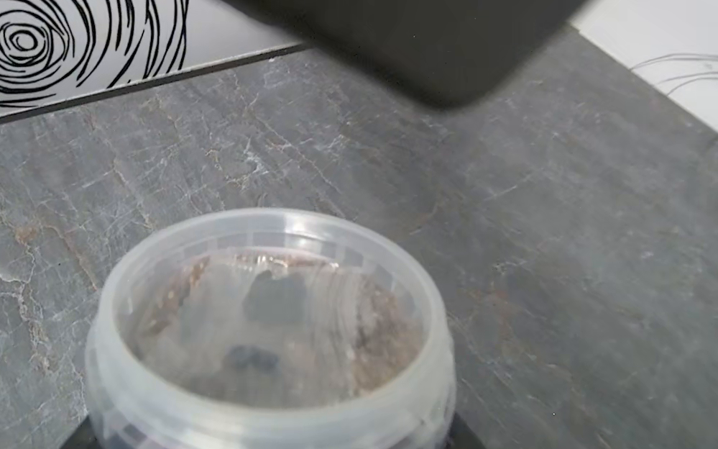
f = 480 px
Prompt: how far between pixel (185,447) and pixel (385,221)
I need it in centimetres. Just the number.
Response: 28.4

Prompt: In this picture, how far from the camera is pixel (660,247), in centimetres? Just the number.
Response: 38.6

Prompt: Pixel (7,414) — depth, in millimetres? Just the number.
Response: 230

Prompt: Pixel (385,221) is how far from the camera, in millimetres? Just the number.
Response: 349

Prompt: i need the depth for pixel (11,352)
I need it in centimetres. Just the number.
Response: 24.5

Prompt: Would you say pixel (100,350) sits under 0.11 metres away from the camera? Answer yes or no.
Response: Yes.

